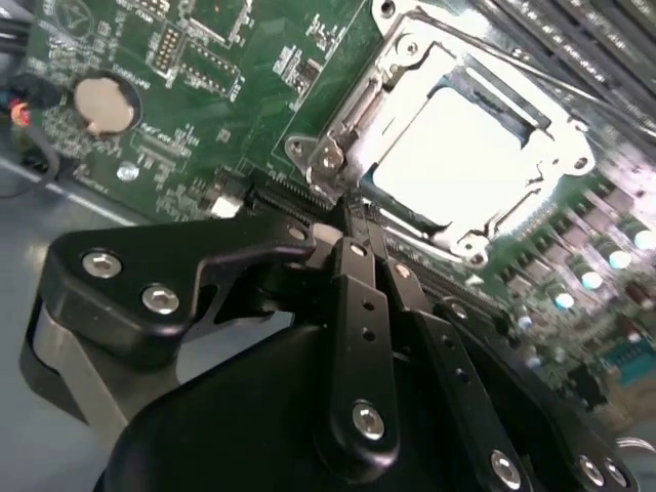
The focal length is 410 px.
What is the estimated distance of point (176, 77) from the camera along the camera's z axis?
0.142m

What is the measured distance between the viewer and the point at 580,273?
0.180 m

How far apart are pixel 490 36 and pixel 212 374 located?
0.131 m

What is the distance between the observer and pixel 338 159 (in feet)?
0.494

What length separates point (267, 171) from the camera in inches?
6.36

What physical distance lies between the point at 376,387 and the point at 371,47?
112 mm

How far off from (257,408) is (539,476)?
0.060 m

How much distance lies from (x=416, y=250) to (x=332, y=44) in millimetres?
91

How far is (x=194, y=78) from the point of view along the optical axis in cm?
14.2

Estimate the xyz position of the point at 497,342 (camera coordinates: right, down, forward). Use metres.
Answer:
(0.047, 0.027, 0.110)

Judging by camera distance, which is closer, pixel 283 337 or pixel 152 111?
pixel 283 337

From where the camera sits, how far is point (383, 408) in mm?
66

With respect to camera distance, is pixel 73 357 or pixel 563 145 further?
pixel 563 145

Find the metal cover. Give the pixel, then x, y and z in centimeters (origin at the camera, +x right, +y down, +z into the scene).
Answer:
[410,86], at (2.8, -5.3, 13.5)

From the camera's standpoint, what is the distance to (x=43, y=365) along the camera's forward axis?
7.5 centimetres

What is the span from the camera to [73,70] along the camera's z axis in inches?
5.58

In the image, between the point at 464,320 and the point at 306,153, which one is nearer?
the point at 464,320

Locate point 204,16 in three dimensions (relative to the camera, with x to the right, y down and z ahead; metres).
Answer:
(-0.040, -0.074, 0.132)
